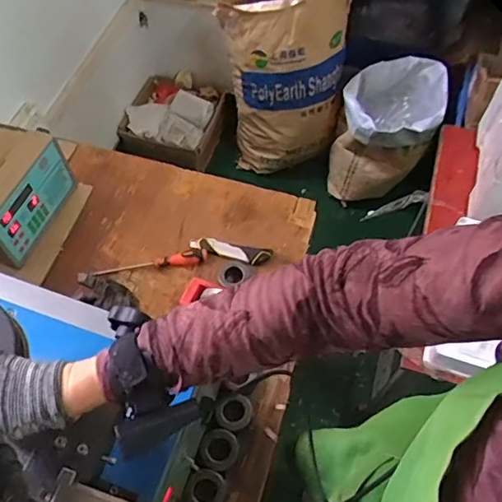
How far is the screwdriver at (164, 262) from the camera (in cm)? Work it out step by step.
Edge pixels: (90, 273), (207, 256)
Actual size across the line of sight ≈ 23.1 cm
Size in pixels = √((207 - 90)² + (273 - 256)²) = 118 px
Focal length ≈ 510 px
Depth = focal length × actual size / size in pixels = 510 × 23.1 / 118 = 99.8 cm
